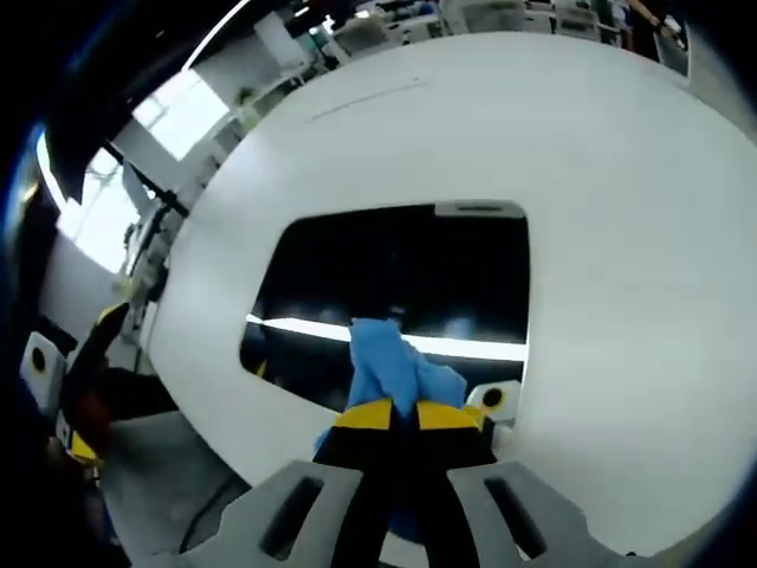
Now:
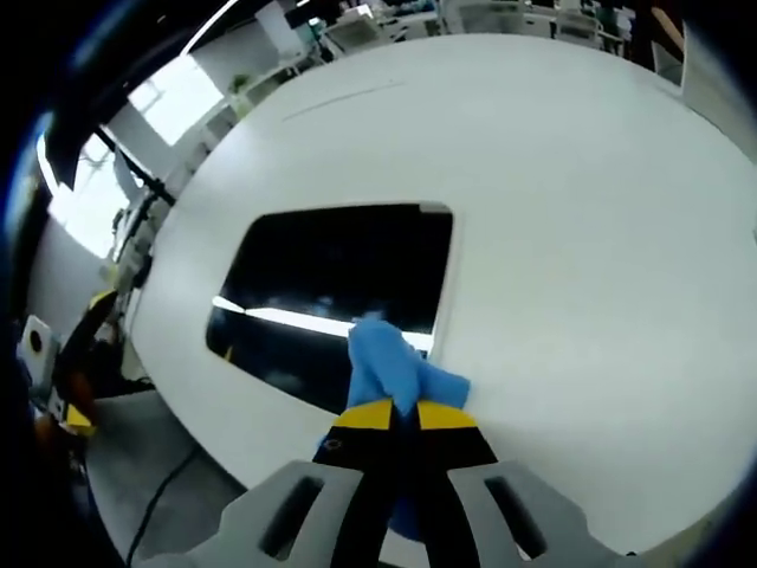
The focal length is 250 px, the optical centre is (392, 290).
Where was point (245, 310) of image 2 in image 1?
[281, 323]
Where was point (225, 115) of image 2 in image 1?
[232, 128]
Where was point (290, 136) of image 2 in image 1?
[308, 141]
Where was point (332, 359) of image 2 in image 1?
hidden
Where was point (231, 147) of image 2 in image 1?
[242, 157]
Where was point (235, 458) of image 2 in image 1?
hidden
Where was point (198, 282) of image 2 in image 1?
[221, 294]
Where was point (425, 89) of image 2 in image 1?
[445, 89]
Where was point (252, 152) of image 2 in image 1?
[268, 159]
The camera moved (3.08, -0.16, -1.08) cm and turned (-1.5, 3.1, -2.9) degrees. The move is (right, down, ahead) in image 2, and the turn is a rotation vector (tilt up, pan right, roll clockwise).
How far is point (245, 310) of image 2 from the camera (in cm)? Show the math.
Match in image 1: (281, 323)
Lens distortion: too large to triangulate
Depth: about 19.8 cm
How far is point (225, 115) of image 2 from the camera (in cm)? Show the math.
Match in image 1: (232, 128)
Lens distortion: too large to triangulate
Depth: about 283.7 cm
